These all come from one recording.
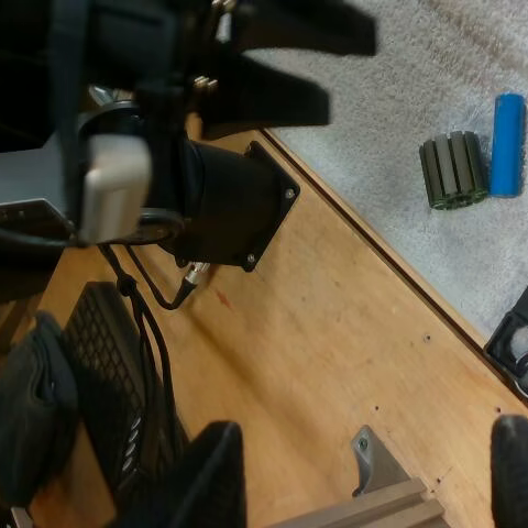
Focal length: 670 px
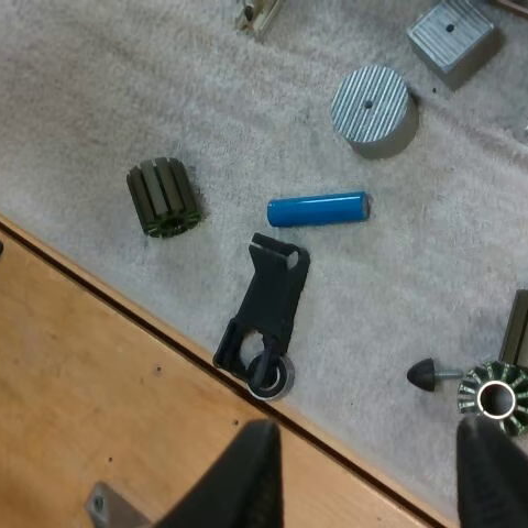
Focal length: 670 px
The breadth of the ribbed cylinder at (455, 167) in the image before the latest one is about 4 centimeters.
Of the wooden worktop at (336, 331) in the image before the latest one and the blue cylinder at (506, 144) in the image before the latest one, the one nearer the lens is the blue cylinder.
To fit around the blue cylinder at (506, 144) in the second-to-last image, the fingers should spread 2 centimeters.
